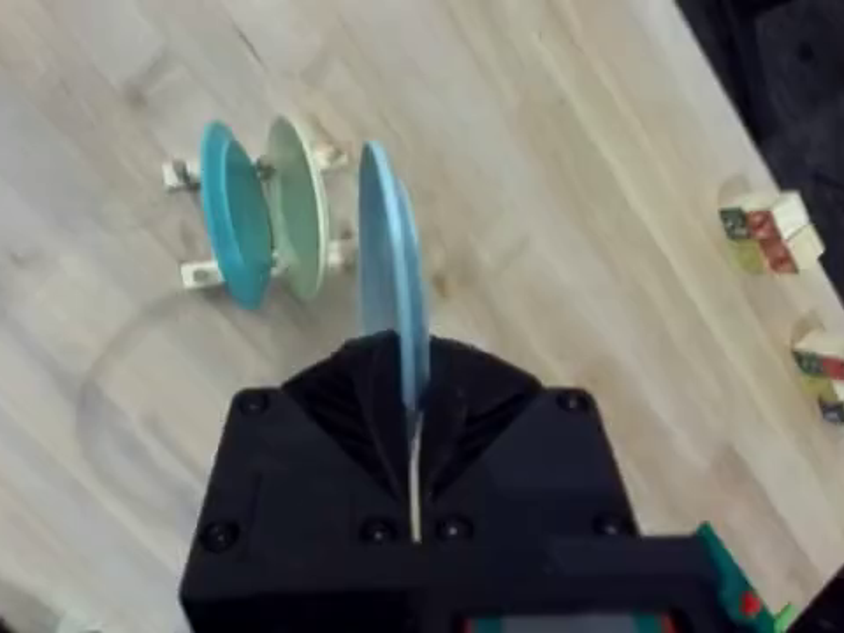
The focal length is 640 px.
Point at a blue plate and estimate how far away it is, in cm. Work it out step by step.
Position in the image: (234, 204)
Endpoints: (215, 123), (257, 306)
Size in the image = √((257 − 215)² + (306 − 123)²) = 188 px
Physical size ≈ 10.9 cm
Distance from the camera = focal length × physical size ÷ size in the image = 640 × 10.9 ÷ 188 = 37.1 cm
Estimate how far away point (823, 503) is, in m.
0.650
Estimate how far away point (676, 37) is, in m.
0.548
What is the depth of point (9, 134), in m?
0.412
